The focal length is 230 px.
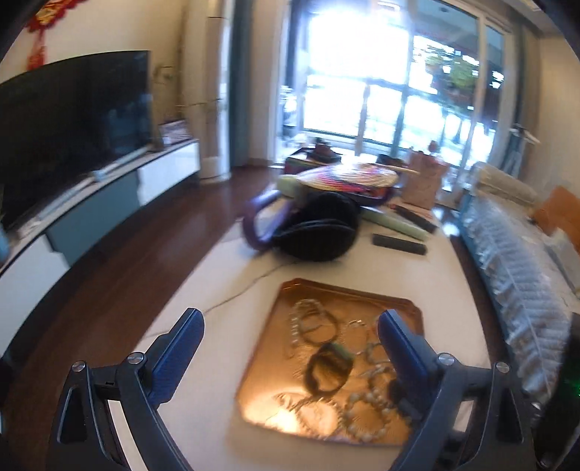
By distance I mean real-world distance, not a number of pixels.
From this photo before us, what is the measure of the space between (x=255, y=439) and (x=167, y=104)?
1751mm

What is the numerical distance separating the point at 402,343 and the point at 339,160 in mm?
788

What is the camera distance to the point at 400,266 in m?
0.47

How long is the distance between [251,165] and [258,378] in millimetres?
2157

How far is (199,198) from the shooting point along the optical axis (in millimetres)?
1563

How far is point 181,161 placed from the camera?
4.430ft

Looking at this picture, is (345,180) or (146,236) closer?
(345,180)

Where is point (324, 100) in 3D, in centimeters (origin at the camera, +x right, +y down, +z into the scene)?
(51.9, -206.4, 304.0)

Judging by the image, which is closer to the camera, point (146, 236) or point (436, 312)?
point (436, 312)

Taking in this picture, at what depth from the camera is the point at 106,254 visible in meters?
0.99

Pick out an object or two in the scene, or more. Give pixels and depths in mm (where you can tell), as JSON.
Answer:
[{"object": "purple band", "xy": [250, 225]}, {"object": "copper tray", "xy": [408, 310], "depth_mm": 358}, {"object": "woven fan", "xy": [349, 176], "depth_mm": 537}]

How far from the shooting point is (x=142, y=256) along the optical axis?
1022mm

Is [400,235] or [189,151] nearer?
[400,235]

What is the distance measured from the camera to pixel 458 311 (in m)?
0.36

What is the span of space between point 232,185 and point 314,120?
7.191 ft

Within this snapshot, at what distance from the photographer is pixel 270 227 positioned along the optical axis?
20.00 inches

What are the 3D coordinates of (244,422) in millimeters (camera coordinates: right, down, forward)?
(-55, 225, 204)

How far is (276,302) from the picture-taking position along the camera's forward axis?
360 millimetres
